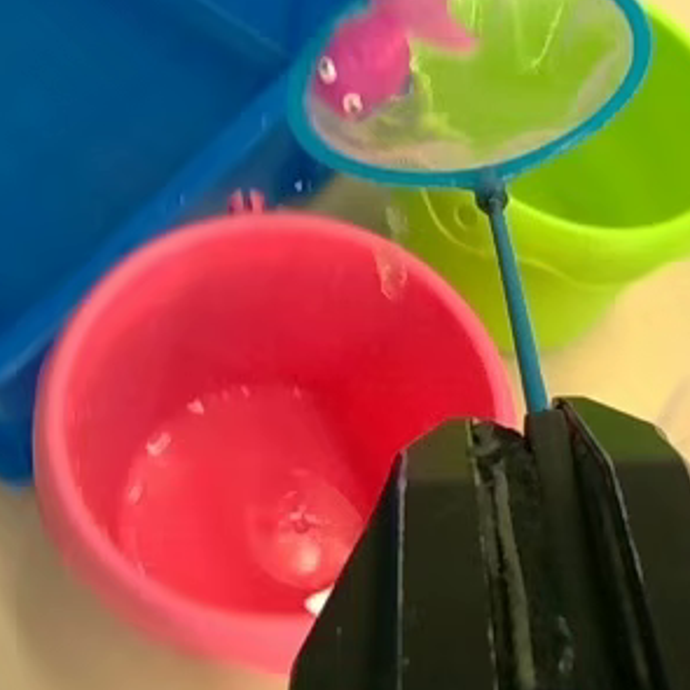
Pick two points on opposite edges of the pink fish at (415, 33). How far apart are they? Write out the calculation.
Real span ≈ 2.7 cm
Endpoints: (353, 16), (468, 48)
Span in the image = sqrt((468 - 353)^2 + (48 - 16)^2) = 119 px
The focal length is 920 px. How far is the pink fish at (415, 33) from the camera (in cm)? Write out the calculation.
Depth = focal length * real span / span in the image = 920 * 2.7 / 119 = 20.9 cm
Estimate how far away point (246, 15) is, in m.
0.348
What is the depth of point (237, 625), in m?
0.200
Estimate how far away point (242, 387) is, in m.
0.281
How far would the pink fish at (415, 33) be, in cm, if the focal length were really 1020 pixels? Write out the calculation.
Depth = focal length * real span / span in the image = 1020 * 2.7 / 119 = 23.1 cm
